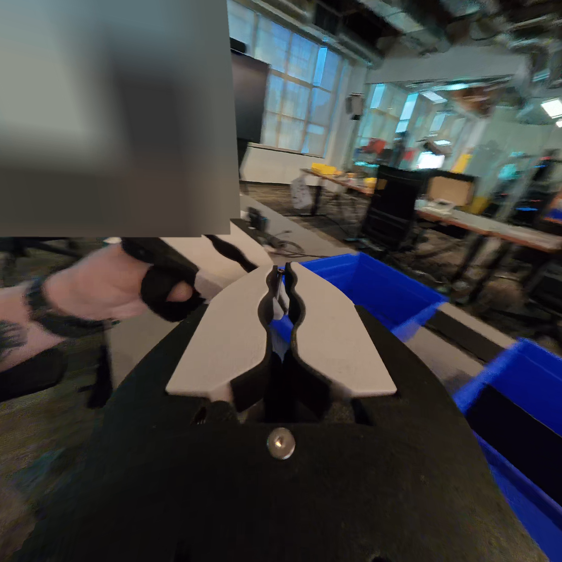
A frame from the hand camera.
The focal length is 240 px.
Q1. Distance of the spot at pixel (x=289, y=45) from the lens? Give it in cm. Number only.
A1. 458.4

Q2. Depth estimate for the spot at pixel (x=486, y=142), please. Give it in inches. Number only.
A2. 194.6

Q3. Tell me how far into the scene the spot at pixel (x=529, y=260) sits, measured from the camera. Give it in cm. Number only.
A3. 271.6

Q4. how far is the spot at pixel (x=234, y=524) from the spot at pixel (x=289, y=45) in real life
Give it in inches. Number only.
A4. 255.1

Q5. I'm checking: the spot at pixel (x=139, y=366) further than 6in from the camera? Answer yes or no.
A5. no

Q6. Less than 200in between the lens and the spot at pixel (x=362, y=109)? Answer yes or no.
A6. yes

